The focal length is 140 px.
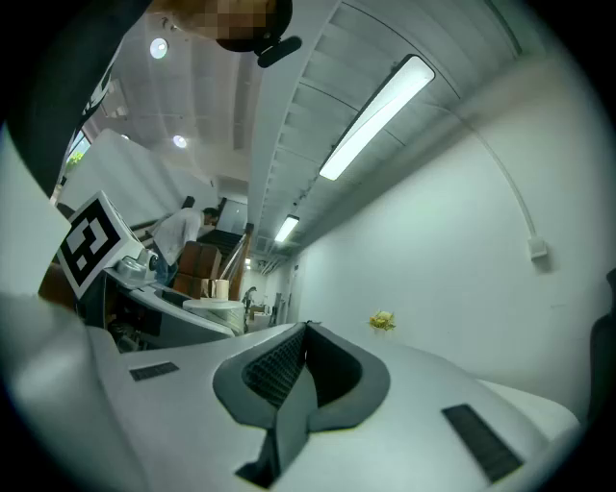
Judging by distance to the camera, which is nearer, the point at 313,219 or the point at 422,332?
the point at 422,332

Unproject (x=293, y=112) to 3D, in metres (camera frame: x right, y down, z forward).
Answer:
(-0.139, -1.234, 1.056)

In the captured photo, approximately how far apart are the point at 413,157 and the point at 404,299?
121.0cm

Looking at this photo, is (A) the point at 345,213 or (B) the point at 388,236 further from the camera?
(A) the point at 345,213

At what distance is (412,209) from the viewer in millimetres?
974

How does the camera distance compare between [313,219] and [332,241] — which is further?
[313,219]

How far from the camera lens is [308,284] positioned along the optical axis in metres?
2.585

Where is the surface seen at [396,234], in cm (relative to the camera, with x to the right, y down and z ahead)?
(72.7, -9.2, 109.2)

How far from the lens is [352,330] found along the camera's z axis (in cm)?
125.7

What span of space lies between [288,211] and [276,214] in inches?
11.02

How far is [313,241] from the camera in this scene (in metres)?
2.939

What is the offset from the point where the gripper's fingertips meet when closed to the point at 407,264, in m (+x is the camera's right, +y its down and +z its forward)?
(0.726, 0.083, 0.818)

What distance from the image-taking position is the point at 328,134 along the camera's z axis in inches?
48.43

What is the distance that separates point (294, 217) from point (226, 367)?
90.34 inches

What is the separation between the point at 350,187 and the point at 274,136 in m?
1.200

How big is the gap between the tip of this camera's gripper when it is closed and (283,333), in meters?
0.023

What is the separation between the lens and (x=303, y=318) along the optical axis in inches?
94.19

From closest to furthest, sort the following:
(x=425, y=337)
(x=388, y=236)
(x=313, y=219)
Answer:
(x=425, y=337) < (x=388, y=236) < (x=313, y=219)

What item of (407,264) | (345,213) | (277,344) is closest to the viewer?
(277,344)

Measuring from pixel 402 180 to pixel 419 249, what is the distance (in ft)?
2.205

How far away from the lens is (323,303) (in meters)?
1.918

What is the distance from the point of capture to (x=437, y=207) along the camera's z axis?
0.768 m

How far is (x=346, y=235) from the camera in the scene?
6.070 ft

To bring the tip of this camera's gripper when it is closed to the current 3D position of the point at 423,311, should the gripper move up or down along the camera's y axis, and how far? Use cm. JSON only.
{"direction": "down", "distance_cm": 35.5}

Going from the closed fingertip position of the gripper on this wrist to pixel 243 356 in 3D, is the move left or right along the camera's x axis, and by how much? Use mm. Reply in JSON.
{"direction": "left", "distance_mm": 24}

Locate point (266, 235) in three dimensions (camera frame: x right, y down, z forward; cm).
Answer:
(-112.4, -27.1, 378.5)

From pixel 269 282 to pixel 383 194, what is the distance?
11.885 feet
